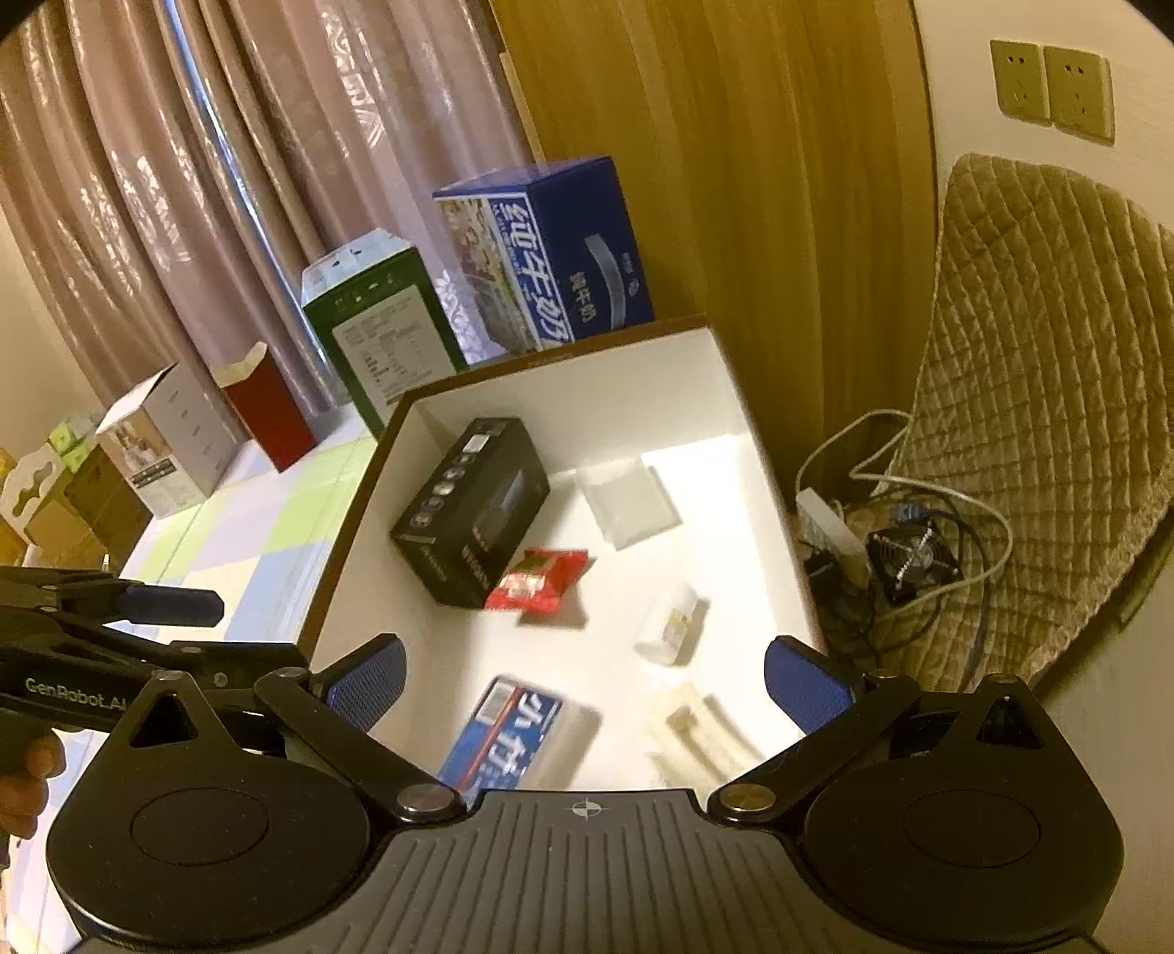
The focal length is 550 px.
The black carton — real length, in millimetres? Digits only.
134
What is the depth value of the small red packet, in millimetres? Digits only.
351
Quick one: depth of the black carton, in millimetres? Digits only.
361
